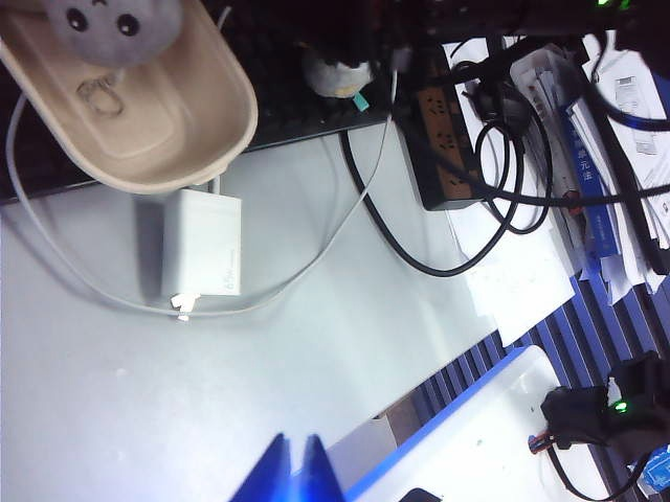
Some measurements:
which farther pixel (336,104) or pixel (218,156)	pixel (336,104)
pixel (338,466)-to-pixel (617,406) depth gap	101 millimeters
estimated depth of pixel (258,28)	376 millimeters
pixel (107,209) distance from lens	305 millimeters
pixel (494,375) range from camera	525 millimeters
